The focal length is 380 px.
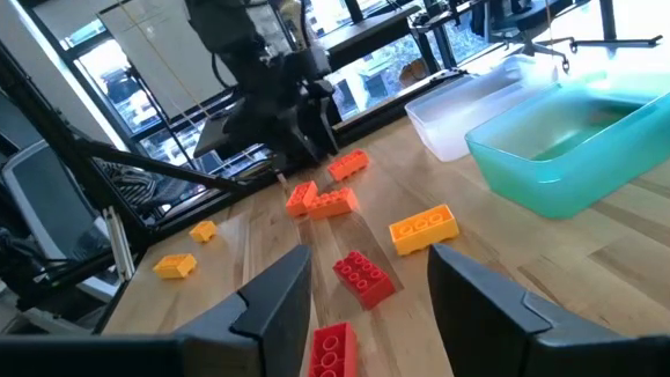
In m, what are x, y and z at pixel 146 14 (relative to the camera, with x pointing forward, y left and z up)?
(3.111, 1.551, 1.431)

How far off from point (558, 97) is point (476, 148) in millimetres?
141

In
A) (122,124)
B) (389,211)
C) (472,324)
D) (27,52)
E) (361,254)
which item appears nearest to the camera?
(472,324)

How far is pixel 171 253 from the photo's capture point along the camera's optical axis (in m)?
0.671

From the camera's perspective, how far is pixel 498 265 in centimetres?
32.0

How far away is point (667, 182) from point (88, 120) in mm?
3678

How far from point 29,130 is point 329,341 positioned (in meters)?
3.166

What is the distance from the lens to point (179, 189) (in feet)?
2.694

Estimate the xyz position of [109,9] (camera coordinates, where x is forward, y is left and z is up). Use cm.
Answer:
(304.5, 181.7, 143.8)

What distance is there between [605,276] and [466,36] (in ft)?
11.631

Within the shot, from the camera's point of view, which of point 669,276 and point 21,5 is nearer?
point 669,276

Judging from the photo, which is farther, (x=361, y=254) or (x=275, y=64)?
(x=275, y=64)

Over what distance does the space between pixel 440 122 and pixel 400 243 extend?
8.13 inches

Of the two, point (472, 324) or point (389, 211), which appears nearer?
point (472, 324)

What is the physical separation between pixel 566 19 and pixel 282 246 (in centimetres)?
377.1

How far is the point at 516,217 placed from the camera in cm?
36.3

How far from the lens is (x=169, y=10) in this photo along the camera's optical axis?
3.115m

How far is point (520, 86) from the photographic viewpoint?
1.654ft

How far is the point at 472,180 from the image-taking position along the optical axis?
454 mm

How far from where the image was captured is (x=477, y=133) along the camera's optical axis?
407 mm

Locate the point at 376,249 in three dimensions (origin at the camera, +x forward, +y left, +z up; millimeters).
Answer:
(418, -47, -68)

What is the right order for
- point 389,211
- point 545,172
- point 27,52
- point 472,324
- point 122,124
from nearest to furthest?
1. point 472,324
2. point 545,172
3. point 389,211
4. point 27,52
5. point 122,124

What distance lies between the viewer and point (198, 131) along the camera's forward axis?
3.326m
